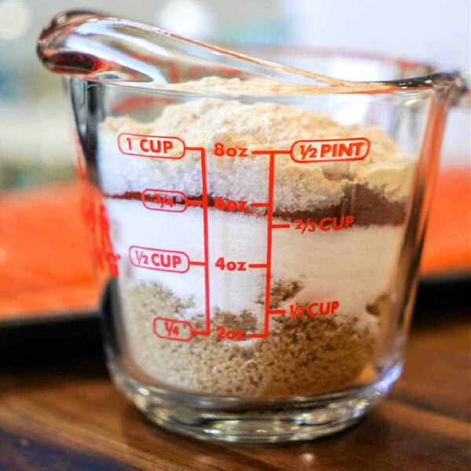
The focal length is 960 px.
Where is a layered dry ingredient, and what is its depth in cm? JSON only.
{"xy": [242, 235], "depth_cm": 21.9}
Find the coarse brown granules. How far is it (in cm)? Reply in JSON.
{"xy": [244, 361], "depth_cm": 22.8}
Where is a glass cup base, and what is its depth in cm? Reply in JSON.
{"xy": [252, 410], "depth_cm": 23.1}
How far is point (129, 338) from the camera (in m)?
0.25
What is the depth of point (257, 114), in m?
0.22
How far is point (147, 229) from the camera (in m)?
0.23
